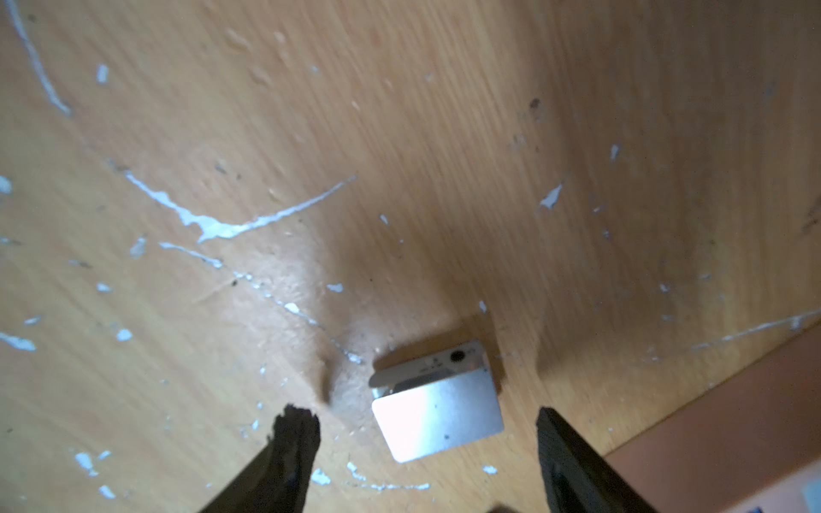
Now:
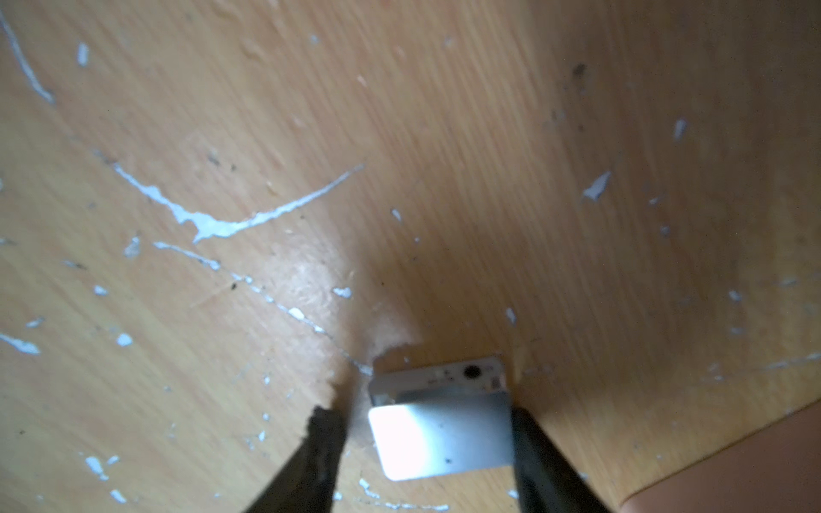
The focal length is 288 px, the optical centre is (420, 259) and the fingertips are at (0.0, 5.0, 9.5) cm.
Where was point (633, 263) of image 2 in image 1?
[582, 261]
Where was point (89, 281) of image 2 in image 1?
[93, 279]
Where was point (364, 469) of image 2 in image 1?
[352, 452]
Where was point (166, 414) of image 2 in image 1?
[162, 407]
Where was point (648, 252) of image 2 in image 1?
[594, 252]
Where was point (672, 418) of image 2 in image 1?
[619, 395]
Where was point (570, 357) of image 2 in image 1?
[533, 342]
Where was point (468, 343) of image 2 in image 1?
[446, 331]
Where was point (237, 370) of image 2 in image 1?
[234, 362]
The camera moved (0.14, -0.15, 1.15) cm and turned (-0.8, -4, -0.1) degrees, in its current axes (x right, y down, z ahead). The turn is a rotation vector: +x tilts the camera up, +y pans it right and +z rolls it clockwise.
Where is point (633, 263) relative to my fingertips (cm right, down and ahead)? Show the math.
Same point in image 1: (582, 261)
Lens distortion: small
Without the rotation = (582, 261) rotated by (0.8, 4, 0.1) degrees = (610, 257)
Disparity in x = 610 - 633 = -23 px
Pixels from centre = 610 - 420 = 190 px
Depth = (focal length * move right - pixels from centre * move ahead) / disparity = (288 * 0.14 - 190 * 1.15) / (-23) = (40.32 - 218.5) / (-23) = -178.18 / (-23) = 7.7 cm
Right of the camera = (x - centre x) * depth / focal length = (633 - 420) * 7.7 / 288 = 5.7 cm
Down from the camera = (y - centre y) * depth / focal length = (263 - 259) * 7.7 / 288 = 0.1 cm
Offset = (right, down, depth) - fingertips = (5.7, 0.1, 7.7) - (0.0, 5.0, 9.5) = (5.7, -4.9, -1.8) cm
Would closing now pinch that exact spot? no
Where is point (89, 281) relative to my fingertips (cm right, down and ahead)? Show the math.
Same point in image 1: (93, 279)
Lens distortion: small
Without the rotation = (93, 279) rotated by (0.8, 4, 0.1) degrees = (136, 273)
Disparity in x = 136 - 89 = 47 px
Pixels from centre = 136 - 420 = -284 px
Depth = (focal length * move right - pixels from centre * move ahead) / disparity = (288 * 0.14 - (-284) * 1.15) / 47 = (40.32 - (-326.6)) / 47 = 366.92 / 47 = 7.8 cm
Right of the camera = (x - centre x) * depth / focal length = (89 - 420) * 7.8 / 288 = -9.0 cm
Down from the camera = (y - centre y) * depth / focal length = (281 - 259) * 7.8 / 288 = 0.6 cm
Offset = (right, down, depth) - fingertips = (-9.0, 0.6, 7.8) - (0.0, 5.0, 9.5) = (-9.0, -4.4, -1.7) cm
Would closing now pinch that exact spot? no
